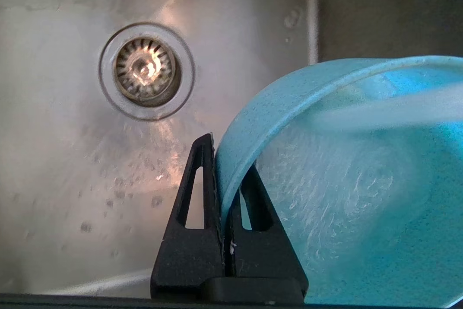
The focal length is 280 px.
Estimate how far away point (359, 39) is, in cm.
33.5
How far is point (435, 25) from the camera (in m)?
0.262
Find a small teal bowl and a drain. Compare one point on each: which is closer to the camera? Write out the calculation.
Small teal bowl: pixel (382, 256), depth ≈ 13.7 cm
Drain: pixel (145, 64), depth ≈ 36.1 cm
Comparison: 13.7 < 36.1
Closer: small teal bowl
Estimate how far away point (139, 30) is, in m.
0.351
